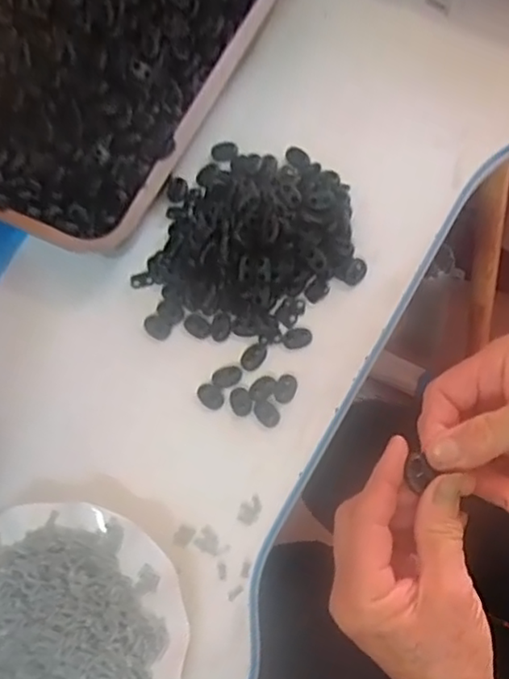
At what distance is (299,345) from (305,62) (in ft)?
0.84

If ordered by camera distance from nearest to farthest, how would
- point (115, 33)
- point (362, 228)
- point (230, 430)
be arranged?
1. point (230, 430)
2. point (362, 228)
3. point (115, 33)

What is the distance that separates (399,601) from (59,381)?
13.65 inches

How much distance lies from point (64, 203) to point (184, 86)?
0.452 feet

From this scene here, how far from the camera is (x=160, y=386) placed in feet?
1.63

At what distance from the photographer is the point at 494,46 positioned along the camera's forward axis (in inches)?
22.80

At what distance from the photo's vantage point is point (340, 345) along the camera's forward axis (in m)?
0.48

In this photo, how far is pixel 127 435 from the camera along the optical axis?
48.4 centimetres

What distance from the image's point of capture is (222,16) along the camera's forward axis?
0.60 meters

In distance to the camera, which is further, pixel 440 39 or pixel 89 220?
pixel 440 39

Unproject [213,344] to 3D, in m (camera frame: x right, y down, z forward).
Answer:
(-0.028, 0.010, 0.501)

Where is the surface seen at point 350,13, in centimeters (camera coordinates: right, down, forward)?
(9.1, -26.4, 61.6)

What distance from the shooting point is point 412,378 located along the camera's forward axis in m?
1.09

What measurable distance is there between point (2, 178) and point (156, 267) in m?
0.12

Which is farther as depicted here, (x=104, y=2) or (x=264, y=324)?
(x=104, y=2)

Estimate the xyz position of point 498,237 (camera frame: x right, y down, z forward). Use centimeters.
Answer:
(33.1, -13.0, 85.7)

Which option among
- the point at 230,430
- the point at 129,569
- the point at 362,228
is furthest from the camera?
the point at 362,228

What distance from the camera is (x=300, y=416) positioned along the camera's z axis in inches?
18.17

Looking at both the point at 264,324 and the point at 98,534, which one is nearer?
the point at 98,534

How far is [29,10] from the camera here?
627 millimetres

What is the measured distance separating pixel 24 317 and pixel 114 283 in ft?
0.25

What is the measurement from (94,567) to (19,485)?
0.318 feet

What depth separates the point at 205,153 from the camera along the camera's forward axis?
0.58m
